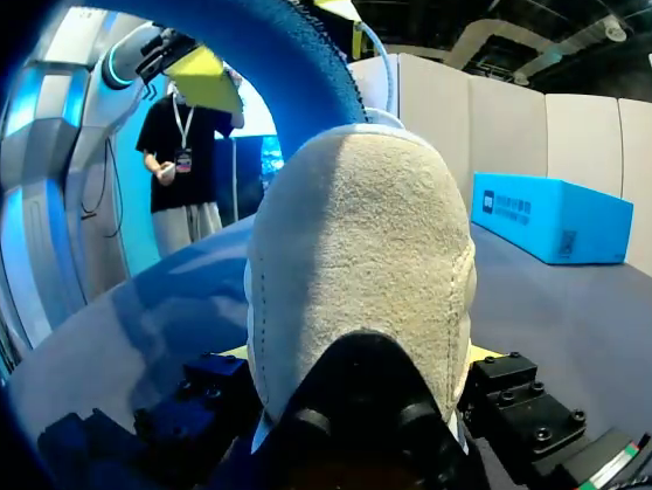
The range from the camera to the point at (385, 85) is 153.6 centimeters.
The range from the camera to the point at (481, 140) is 159.3 centimeters.
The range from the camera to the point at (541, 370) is 10.3 centimeters.
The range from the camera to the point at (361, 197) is 6.8 centimeters.
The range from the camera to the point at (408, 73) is 143.8 centimeters.
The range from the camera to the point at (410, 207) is 6.8 centimeters.
